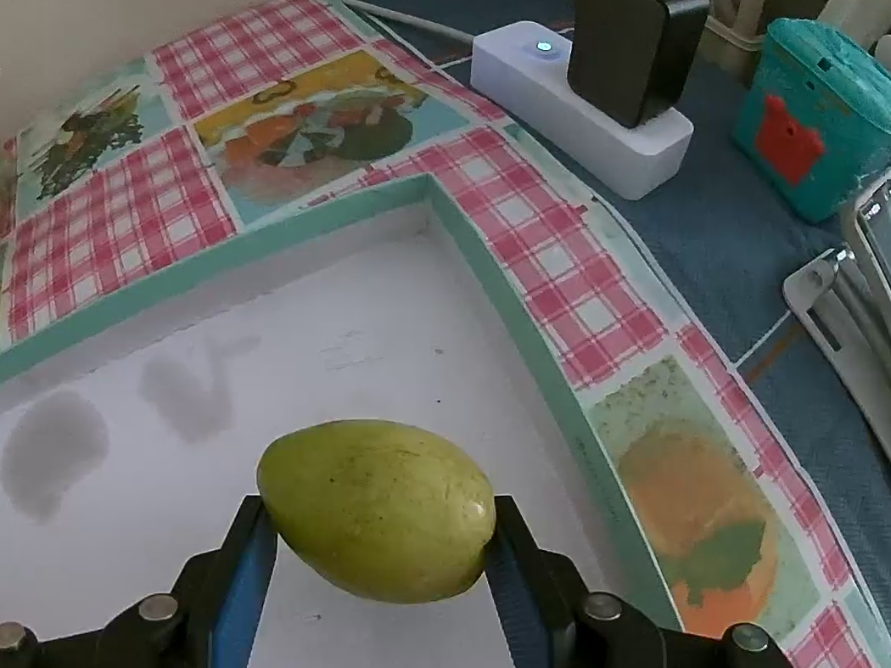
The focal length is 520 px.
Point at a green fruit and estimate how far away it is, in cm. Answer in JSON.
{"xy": [383, 506], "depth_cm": 8.4}
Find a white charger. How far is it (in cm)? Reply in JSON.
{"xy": [519, 65], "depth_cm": 20.7}
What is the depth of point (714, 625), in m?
0.127
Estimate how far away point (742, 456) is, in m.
0.149
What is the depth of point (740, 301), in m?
0.173
